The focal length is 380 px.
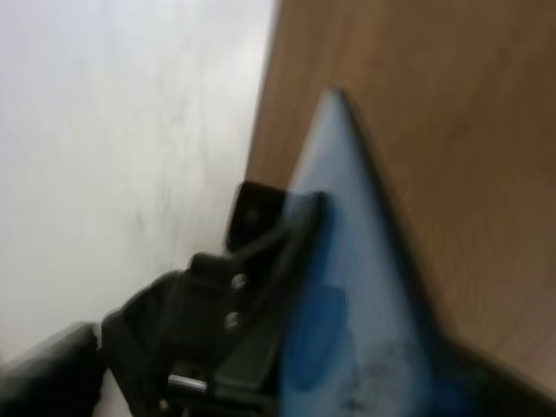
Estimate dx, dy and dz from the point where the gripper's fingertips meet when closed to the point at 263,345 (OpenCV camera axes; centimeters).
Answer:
(-0.2, 1.8, 4.8)

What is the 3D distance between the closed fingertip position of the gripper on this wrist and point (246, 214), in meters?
0.14

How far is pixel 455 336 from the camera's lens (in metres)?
0.39

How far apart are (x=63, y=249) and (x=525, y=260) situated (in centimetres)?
48.7

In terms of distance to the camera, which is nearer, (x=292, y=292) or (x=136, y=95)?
(x=292, y=292)

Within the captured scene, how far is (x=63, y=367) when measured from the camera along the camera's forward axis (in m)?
0.07

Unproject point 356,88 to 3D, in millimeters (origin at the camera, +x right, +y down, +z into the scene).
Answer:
(82, -127, 400)

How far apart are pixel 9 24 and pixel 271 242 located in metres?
0.30

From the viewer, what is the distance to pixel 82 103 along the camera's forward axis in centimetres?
36.6

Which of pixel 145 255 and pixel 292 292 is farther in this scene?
pixel 145 255

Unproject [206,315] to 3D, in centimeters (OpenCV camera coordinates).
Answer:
(-3.3, 4.9, 17.3)

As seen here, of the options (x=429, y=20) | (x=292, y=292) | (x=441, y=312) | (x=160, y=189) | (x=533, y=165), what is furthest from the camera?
(x=160, y=189)

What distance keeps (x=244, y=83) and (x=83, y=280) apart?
13.43 inches

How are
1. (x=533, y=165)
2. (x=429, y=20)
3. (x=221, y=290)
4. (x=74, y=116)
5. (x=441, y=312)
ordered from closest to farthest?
(x=221, y=290)
(x=533, y=165)
(x=429, y=20)
(x=74, y=116)
(x=441, y=312)

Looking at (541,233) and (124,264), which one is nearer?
(541,233)

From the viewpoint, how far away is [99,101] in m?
0.38

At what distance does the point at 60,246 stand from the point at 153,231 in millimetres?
122

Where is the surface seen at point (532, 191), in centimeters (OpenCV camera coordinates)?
(20.2, -1.3, 30.3)

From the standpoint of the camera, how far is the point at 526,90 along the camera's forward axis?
288 millimetres

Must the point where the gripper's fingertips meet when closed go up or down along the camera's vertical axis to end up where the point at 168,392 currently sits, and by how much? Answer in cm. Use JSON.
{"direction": "down", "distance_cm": 4.6}

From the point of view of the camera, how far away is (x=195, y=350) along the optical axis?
0.16 metres

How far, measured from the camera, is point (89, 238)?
466 millimetres

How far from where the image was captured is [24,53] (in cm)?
31.1

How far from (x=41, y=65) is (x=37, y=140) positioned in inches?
2.92

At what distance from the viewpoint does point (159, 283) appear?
27.4 centimetres

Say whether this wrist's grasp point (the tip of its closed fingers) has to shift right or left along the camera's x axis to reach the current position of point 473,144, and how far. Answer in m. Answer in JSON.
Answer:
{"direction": "right", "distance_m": 0.171}

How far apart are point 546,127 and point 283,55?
0.29 meters
